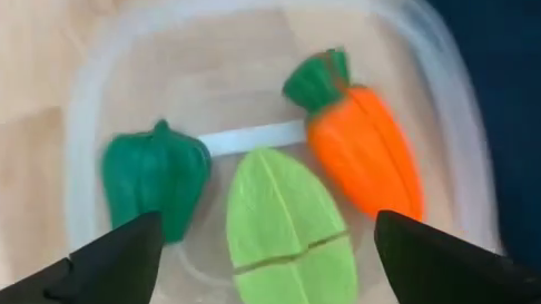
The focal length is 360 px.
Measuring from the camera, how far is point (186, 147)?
146mm

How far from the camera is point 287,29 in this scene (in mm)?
197

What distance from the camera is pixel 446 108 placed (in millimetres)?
197

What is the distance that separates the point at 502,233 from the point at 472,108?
64mm

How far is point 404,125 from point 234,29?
4.09 inches

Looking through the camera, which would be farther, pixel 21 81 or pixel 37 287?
pixel 21 81

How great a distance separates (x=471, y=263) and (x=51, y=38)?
0.737ft

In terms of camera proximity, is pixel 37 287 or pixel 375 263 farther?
pixel 375 263

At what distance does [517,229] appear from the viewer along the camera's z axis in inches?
7.21

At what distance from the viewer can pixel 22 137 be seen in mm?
186

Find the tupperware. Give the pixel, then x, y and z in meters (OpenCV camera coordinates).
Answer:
(105, 87), at (-0.091, -0.036, 0.192)

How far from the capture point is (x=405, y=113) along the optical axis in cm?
19.6

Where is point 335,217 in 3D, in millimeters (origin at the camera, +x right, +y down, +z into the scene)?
(25, 26, 144)

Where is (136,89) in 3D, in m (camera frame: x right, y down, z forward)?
(-0.073, -0.034, 0.191)

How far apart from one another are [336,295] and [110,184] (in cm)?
10.0

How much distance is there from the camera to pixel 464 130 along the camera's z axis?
19.4 cm

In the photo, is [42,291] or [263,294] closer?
[42,291]

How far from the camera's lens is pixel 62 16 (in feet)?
0.660
